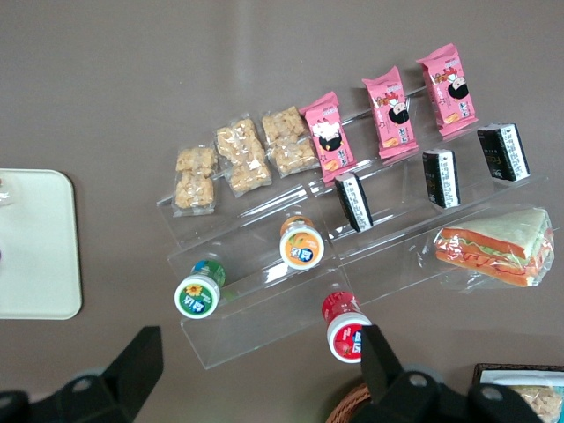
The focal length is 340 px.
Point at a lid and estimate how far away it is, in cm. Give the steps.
Pixel: (196, 295)
Edges: (178, 287), (216, 306)
Apparent size = √((216 - 178)² + (306 - 287)²) = 42 px
Actual size ≈ 5.4 cm
Depth = focal length · actual size / apparent size = 340 · 5.4 / 42 = 43.7 cm
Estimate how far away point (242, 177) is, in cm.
52.8
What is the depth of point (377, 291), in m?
0.602
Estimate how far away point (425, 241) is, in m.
0.589
